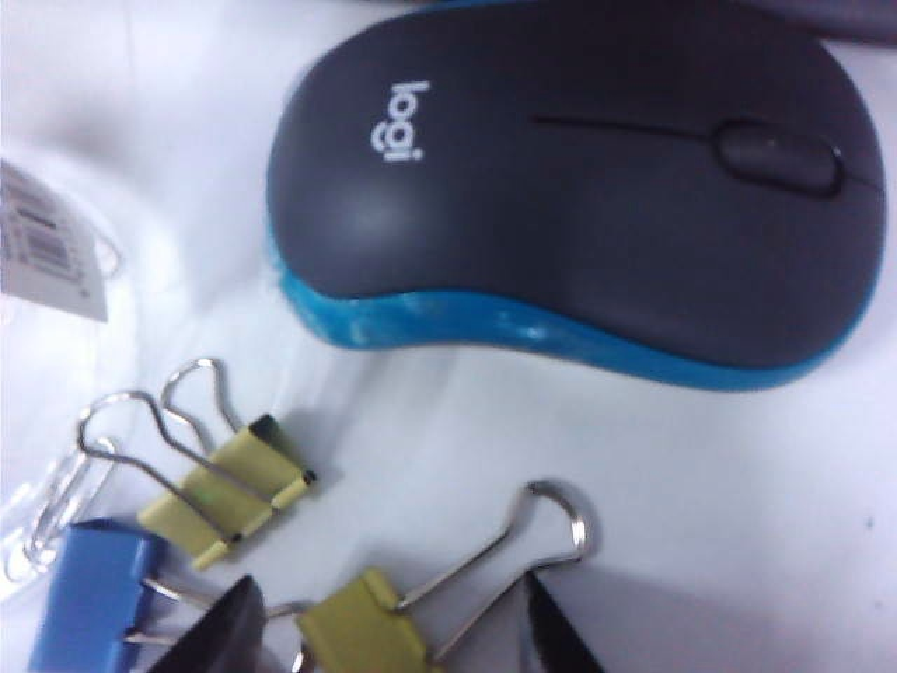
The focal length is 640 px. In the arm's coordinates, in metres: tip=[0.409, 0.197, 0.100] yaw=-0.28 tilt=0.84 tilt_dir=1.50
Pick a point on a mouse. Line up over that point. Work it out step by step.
Mouse: at (631, 188)
Where the gripper would land: (425, 572)
Offset right in the image ≈ 0.036 m
Offset up in the image ≈ 0.051 m
Image right, in the arm's axes = (cos(yaw), sin(yaw)) = (cos(-0.28), sin(-0.28)) = (0.961, -0.276)
Image up, in the arm's axes = (-sin(yaw), cos(yaw)) = (0.276, 0.961)
Move = offset right × image right + offset up × image up = 0.036 × (0.961, -0.276) + 0.051 × (0.276, 0.961) = (0.049, 0.039) m
Goal = tip + move = (0.409, 0.197) + (0.049, 0.039) = (0.458, 0.236) m
Distance to move = √(0.049² + 0.039²) = 0.063 m
Already lined up (within 0.02 m)? 0.063 ≥ 0.02, so no
